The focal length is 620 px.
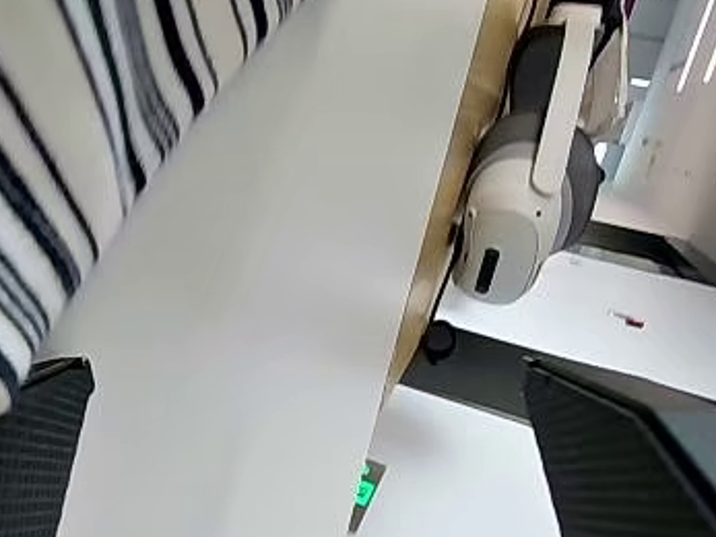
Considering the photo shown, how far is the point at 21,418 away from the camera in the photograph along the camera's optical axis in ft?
0.24

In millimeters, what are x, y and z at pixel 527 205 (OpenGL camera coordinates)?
(134, 49, -520)

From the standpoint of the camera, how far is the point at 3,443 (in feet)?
0.23

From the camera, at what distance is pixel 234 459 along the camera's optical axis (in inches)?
7.64

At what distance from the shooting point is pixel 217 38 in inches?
4.51

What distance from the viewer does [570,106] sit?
0.55m

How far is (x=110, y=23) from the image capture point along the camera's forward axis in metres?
0.09

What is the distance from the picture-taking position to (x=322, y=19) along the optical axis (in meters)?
0.18

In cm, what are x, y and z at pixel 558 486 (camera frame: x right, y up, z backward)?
(2.9, -3.2, -9.1)

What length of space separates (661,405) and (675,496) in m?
0.01

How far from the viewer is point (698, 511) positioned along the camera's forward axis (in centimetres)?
6.1

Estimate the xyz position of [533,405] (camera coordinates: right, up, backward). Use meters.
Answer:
(0.027, -0.022, -0.099)

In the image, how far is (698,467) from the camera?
63mm
